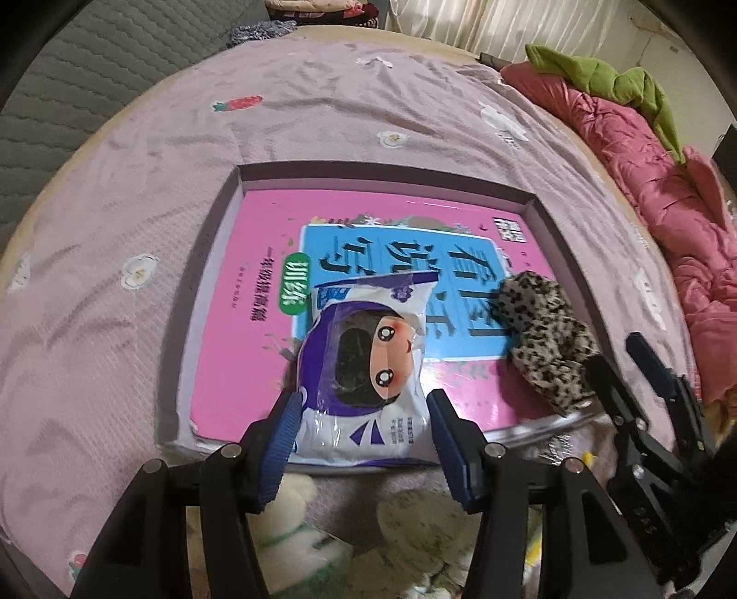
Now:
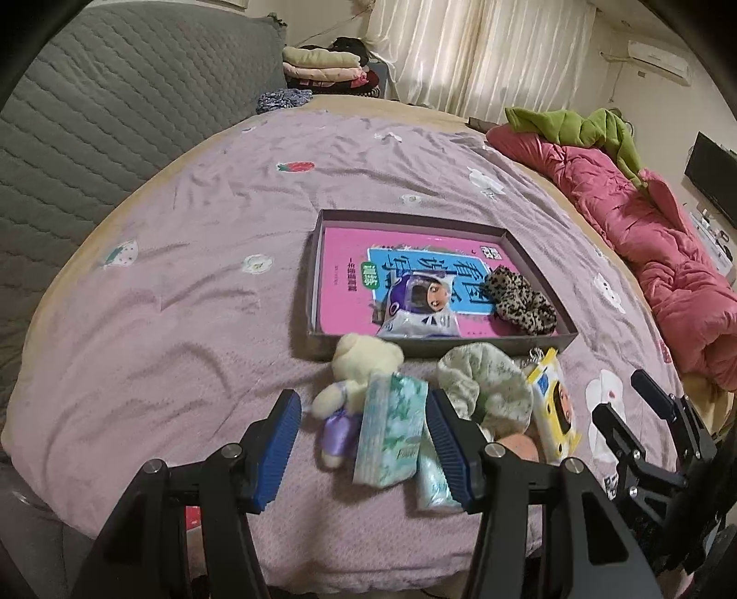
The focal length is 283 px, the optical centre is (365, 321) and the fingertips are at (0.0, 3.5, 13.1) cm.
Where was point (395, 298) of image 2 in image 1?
[308, 366]
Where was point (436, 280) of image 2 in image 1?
[392, 309]
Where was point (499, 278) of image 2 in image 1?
[525, 296]
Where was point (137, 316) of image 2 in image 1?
[27, 365]
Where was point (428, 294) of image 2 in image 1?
[373, 351]
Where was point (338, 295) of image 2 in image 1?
[234, 331]
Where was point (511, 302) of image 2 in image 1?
[540, 351]
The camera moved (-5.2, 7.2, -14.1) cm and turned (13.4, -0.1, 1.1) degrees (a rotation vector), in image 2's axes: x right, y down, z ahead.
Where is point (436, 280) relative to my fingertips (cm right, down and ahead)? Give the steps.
Match in image 1: (392, 309)
Lens distortion: small
With the camera's turn undone = (392, 309) rotated by (-13.4, 0.1, -1.1) degrees = (393, 375)
Shift in y = 375 - 280 = 95 px
Pixels from centre = 375 - 321 = 54 px
Depth = (focal length · move down - pixels from centre · move ahead) / shift = (283 · 7.2 - 54 · (-14.1)) / 95 = (2037.6 - (-761.4)) / 95 = 2799 / 95 = 29.5 cm
Right of the camera ≈ 7.7 cm
Down from the camera ≈ -4.4 cm
From the fingertips = (right, down, depth) - fingertips = (7.7, -4.4, 29.5) - (0.0, 3.5, 13.1) = (7.7, -7.9, 16.4) cm
Is that point where the fingertips would close? no
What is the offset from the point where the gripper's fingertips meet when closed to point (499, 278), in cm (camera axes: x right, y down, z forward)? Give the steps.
Match in image 1: (525, 296)
Lens distortion: large, but it mostly cancels out here
With the camera's turn undone = (525, 296) rotated by (-13.4, 0.1, -1.1) degrees = (527, 359)
Shift in y = 359 - 278 = 81 px
Pixels from centre = 359 - 321 = 38 px
Depth = (focal length · move down - pixels from centre · move ahead) / shift = (283 · 7.2 - 38 · (-14.1)) / 81 = (2037.6 - (-535.8)) / 81 = 2573.4 / 81 = 31.8 cm
Right of the camera ≈ 16.5 cm
Down from the camera ≈ -5.3 cm
From the fingertips = (right, down, depth) - fingertips = (16.5, -5.3, 31.8) - (0.0, 3.5, 13.1) = (16.5, -8.8, 18.7) cm
Is that point where the fingertips would close? no
